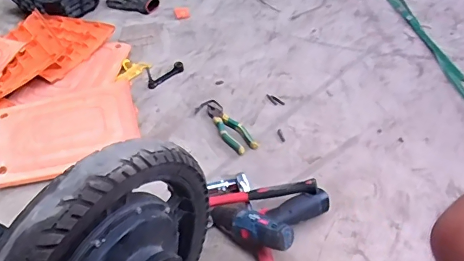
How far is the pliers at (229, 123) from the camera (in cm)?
102.6
